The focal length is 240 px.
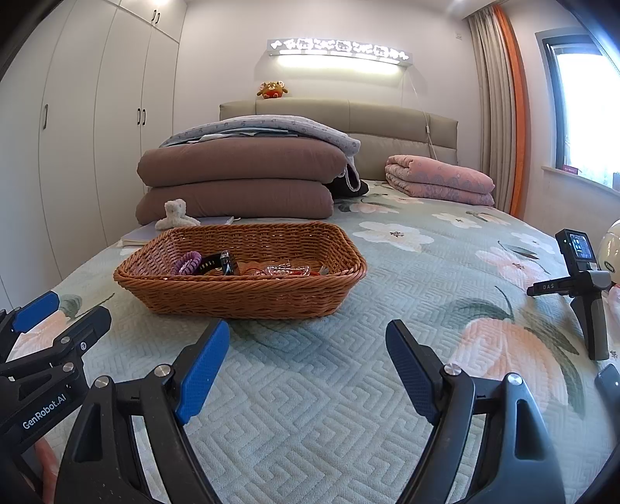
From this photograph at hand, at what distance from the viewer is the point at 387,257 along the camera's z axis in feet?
1.356

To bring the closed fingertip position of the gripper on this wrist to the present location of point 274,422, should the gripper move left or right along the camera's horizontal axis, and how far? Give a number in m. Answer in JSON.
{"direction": "left", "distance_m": 0.026}

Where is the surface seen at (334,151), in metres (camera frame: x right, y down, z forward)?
(0.072, -0.302, 0.622)

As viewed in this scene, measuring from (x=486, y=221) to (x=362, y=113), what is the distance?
117.9 centimetres

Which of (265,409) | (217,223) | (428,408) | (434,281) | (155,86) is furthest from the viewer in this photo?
(155,86)

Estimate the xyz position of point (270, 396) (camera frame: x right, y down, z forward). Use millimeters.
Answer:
(-30, 110, 164)

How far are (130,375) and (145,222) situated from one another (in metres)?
0.594

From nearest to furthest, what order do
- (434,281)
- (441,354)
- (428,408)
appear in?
(428,408) < (441,354) < (434,281)

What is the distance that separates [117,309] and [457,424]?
36.6 centimetres

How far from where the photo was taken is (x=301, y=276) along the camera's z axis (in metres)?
0.215

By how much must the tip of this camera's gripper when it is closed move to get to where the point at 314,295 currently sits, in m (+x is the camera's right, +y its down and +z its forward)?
(0.004, -0.001, 0.095)

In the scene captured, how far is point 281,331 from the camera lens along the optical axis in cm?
23.9

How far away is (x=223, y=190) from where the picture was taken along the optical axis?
59.7 cm

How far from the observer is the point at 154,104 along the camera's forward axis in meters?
1.244

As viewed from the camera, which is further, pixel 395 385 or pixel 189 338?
pixel 189 338

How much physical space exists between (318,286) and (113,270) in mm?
408

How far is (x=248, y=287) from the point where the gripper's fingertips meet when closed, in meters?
0.094

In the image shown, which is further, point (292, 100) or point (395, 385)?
point (292, 100)

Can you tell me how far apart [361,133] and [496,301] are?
1.589 metres

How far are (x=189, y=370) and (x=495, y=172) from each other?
2.376 m

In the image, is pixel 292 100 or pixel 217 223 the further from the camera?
pixel 292 100

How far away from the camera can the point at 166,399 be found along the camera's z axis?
5.4cm

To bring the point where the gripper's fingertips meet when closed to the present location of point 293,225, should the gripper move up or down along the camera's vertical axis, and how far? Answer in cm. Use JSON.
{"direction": "up", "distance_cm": 8.8}

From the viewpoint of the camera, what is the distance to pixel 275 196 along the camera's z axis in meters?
0.615

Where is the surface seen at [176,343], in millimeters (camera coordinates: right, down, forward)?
(-136, 88, 207)

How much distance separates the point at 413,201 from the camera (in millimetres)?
1011

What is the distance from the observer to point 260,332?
0.235m
